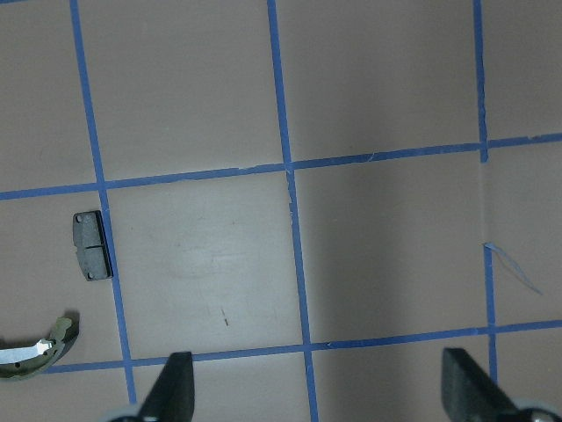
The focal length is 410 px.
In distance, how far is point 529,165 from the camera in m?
0.51

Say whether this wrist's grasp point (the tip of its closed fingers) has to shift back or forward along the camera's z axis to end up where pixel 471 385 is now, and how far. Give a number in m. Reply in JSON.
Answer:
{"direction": "back", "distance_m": 0.039}

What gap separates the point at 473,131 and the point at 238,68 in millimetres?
300

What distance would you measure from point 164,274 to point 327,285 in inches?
8.34

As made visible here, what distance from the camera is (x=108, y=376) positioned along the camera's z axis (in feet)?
1.80

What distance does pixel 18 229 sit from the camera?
52.8cm

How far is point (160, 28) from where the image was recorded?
1.628 ft

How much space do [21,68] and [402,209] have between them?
508mm

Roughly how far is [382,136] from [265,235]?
0.628 feet

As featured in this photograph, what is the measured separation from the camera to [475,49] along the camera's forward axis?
1.611 ft

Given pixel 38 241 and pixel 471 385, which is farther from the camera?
pixel 38 241

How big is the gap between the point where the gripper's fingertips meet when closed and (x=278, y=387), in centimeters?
42.4

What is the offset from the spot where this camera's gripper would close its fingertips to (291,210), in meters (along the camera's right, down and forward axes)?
(-0.001, -0.060, 0.358)

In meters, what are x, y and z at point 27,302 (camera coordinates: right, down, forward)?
(-0.339, 0.120, 0.539)

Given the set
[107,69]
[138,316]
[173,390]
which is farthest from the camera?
[138,316]

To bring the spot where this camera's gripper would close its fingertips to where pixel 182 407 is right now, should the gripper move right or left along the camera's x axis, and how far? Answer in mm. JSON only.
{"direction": "left", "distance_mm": 45}

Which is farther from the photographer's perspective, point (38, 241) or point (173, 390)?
point (38, 241)

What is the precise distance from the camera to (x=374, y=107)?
502 mm

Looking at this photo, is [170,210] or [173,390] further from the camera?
[170,210]

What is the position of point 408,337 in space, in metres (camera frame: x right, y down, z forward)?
(0.164, 0.163, 0.534)

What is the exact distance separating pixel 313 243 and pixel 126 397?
1.084 feet

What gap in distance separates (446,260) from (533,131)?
191mm

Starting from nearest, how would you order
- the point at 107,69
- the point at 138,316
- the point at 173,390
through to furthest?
the point at 173,390 < the point at 107,69 < the point at 138,316

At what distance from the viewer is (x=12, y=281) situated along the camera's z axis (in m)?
0.54

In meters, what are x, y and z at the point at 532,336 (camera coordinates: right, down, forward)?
(0.326, 0.161, 0.530)

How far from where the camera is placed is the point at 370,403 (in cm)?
54.5

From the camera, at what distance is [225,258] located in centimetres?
52.7
